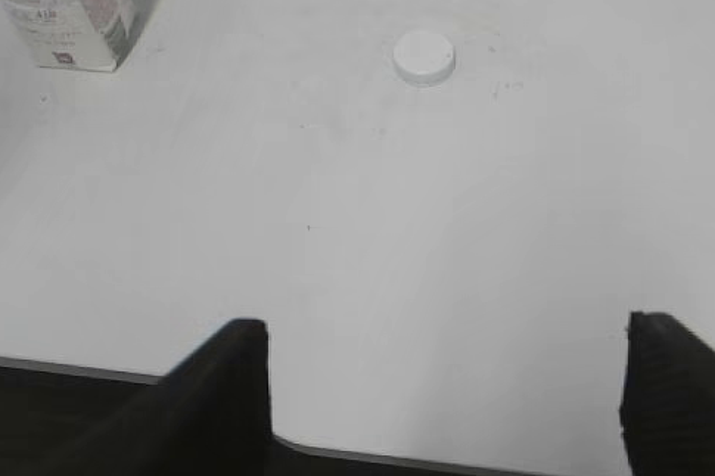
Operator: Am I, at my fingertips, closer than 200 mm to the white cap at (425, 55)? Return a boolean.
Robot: false
